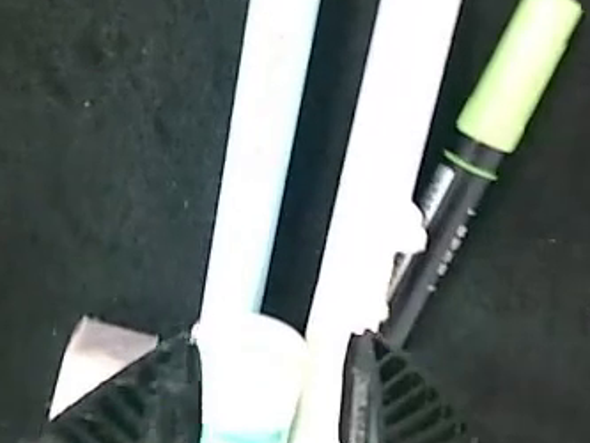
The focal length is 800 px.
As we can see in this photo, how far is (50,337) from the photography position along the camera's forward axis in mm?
158

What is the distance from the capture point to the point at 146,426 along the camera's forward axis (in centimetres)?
10.8

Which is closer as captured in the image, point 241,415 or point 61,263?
point 241,415

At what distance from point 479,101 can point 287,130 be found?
3.3 cm

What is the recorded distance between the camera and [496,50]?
5.44 inches

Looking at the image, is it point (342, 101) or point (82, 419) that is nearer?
point (82, 419)

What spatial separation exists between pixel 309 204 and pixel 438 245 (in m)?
0.024

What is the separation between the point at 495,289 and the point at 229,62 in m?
0.065

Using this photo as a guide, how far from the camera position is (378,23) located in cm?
13.4

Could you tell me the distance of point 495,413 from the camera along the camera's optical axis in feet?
0.535

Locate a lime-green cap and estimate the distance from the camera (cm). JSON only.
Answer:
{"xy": [484, 133], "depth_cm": 13.8}

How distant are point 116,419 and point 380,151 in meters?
0.061

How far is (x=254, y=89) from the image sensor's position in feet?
0.431

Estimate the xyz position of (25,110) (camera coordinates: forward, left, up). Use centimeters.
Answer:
(14.3, 4.8, 2.0)

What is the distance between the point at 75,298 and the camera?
0.510 ft

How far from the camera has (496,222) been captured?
0.150 metres

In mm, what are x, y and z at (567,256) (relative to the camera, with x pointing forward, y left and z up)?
(152, -50, -6)
